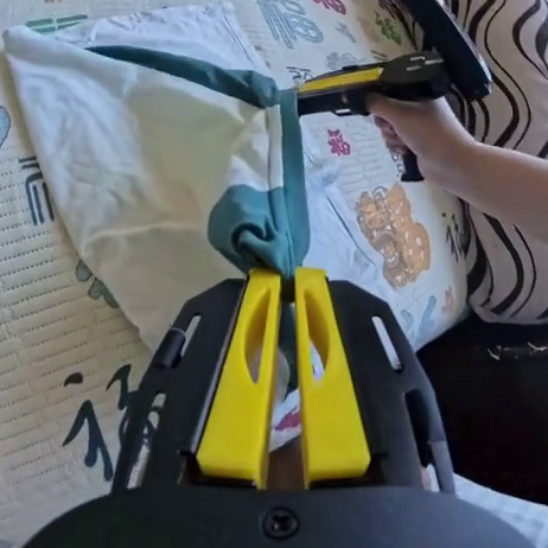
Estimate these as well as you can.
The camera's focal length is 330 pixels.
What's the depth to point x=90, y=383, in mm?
293 millimetres
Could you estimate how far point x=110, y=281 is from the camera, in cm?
31.4 centimetres
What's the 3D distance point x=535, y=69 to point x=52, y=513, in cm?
119.4 centimetres
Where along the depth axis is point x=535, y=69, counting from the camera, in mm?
570 millimetres
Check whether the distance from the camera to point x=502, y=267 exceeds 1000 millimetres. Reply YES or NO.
NO
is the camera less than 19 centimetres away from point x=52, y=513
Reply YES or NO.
NO
